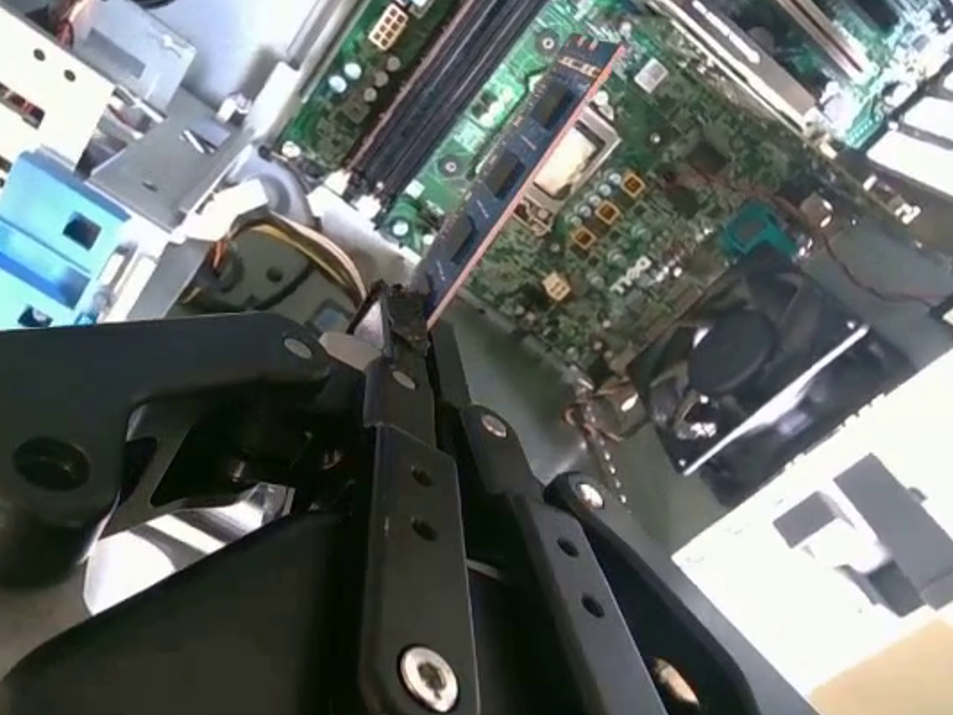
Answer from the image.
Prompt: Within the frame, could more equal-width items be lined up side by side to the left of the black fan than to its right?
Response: yes

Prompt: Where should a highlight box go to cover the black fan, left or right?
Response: right

